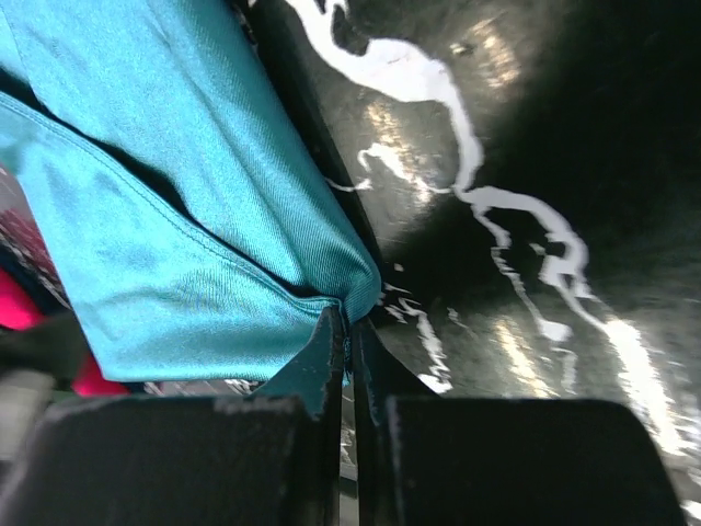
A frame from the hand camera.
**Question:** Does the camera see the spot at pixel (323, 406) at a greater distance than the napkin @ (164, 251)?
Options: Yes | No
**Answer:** No

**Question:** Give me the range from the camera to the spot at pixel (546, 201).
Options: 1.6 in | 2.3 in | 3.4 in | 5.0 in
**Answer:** 3.4 in

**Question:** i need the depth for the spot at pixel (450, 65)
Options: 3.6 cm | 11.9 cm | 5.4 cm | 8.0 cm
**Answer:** 8.0 cm

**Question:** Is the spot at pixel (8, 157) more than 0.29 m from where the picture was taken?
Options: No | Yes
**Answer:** No

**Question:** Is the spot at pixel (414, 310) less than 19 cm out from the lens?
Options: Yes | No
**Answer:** Yes

